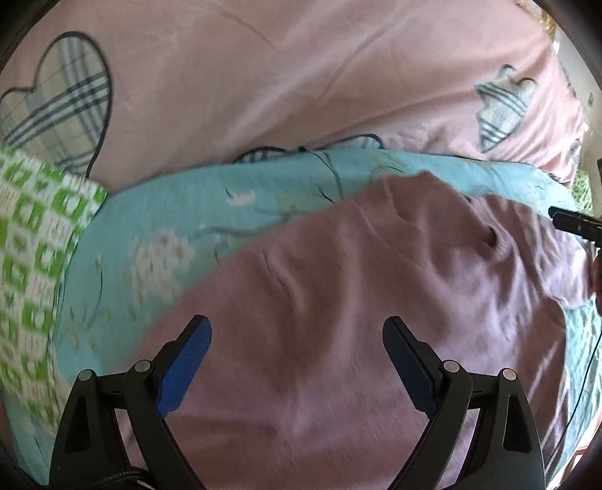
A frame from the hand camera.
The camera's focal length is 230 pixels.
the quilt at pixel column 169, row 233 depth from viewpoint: 20.0 cm
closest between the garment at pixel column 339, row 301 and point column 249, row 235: The garment at pixel column 339, row 301
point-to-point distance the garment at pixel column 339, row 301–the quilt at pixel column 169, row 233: 16.7 cm
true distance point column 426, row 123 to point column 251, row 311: 25.0 cm
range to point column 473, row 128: 20.0 cm
